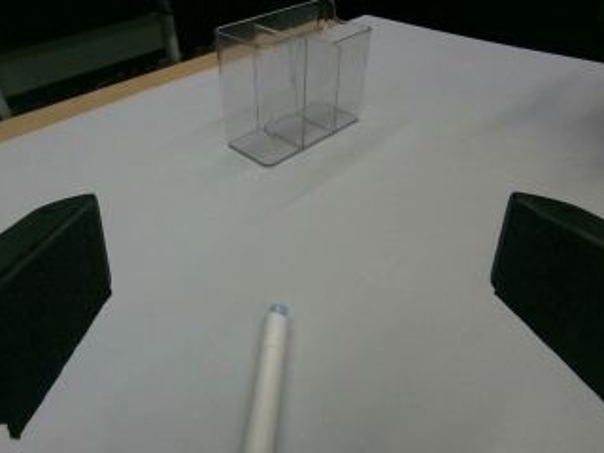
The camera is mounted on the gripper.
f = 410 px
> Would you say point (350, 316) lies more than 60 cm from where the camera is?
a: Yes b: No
b: No
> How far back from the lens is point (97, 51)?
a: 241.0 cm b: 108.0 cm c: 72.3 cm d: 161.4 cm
d: 161.4 cm
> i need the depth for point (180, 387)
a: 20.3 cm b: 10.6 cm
a: 20.3 cm
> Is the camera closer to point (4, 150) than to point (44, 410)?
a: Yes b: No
b: No
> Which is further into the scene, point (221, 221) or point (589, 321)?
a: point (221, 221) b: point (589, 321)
a: point (221, 221)
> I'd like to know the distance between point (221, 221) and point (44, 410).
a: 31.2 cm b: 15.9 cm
b: 15.9 cm
